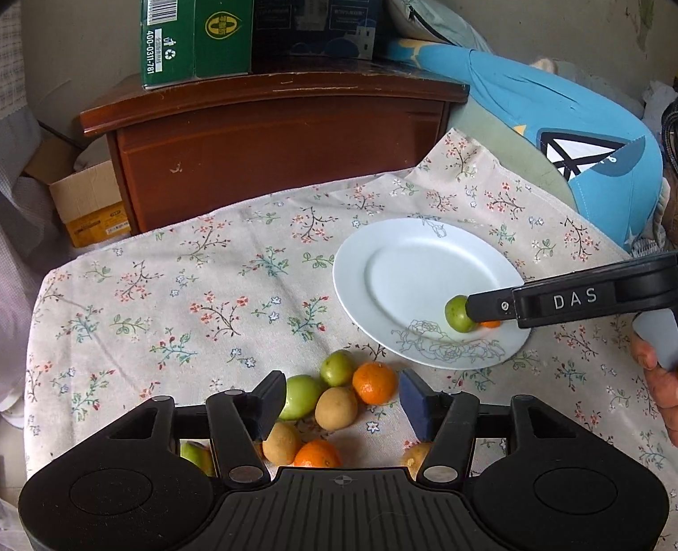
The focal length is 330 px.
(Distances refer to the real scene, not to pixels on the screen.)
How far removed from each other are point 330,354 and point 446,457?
182 millimetres

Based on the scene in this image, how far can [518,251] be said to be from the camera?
388 millimetres

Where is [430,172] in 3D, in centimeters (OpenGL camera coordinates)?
(13.5, 15.5, -46.8)

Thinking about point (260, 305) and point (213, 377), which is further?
point (260, 305)

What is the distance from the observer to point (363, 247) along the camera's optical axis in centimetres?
34.3

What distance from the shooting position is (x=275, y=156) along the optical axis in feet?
1.25

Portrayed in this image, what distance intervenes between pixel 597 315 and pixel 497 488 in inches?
4.10

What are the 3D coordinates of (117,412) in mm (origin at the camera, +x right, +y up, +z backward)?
(-169, -101, -196)

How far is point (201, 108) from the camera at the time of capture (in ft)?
0.94

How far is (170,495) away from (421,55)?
2.017ft

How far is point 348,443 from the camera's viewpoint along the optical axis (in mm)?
203

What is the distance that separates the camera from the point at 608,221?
0.894ft

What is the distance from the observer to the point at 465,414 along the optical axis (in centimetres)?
8.4

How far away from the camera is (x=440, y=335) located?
274 millimetres

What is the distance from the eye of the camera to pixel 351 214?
1.272ft

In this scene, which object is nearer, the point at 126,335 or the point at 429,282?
the point at 126,335

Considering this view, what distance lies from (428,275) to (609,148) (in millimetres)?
255

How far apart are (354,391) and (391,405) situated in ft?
0.10

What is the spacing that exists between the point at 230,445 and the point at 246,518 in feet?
0.10

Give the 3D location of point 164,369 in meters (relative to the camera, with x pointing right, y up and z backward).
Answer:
(-0.139, -0.072, -0.231)

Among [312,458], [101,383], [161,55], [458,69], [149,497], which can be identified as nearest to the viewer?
[149,497]

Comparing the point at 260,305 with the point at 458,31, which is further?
the point at 458,31

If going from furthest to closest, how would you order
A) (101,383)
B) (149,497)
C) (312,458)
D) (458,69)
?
(458,69)
(101,383)
(312,458)
(149,497)
